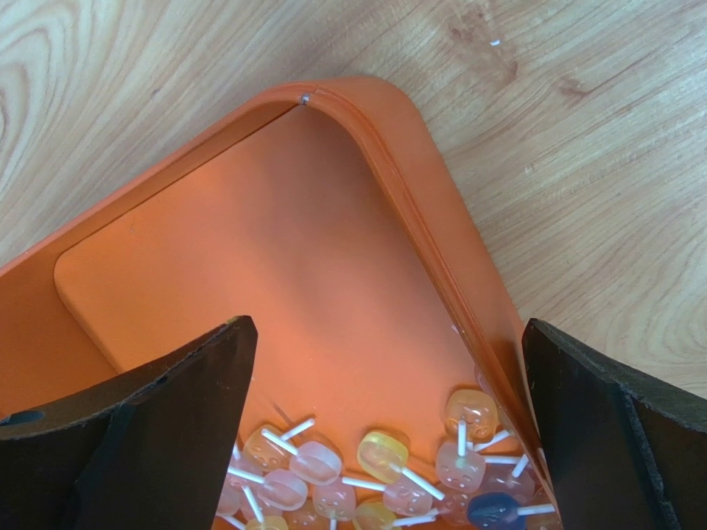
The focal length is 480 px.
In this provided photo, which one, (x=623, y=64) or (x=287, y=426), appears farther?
(x=287, y=426)

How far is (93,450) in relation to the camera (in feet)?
0.233

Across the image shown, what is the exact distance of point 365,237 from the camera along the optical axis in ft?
0.572

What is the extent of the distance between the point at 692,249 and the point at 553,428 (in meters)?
0.078

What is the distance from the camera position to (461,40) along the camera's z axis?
14.1 centimetres

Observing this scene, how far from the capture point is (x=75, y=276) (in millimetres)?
226

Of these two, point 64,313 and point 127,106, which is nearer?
point 127,106

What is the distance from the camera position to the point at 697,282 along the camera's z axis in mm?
146

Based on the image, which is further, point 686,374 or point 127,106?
point 127,106

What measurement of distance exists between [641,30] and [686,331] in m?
0.098

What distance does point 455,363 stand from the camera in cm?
18.4

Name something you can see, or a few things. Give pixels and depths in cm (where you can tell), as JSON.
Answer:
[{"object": "candies", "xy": [379, 465], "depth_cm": 21.2}, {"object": "orange tray", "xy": [401, 143]}]

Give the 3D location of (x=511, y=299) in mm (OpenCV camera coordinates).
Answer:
(57, 13, 167)

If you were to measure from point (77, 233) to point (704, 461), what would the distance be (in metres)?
0.221

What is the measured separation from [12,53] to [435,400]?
0.693ft

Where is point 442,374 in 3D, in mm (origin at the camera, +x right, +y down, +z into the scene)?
(36, 43, 187)

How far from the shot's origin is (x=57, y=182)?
0.687 ft

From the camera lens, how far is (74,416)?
74 millimetres
